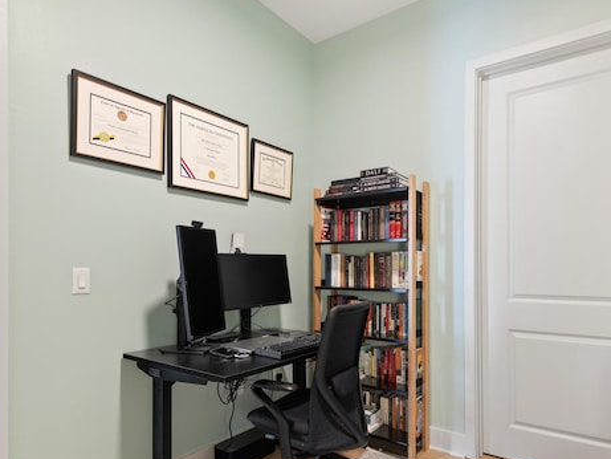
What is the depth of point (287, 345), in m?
1.923
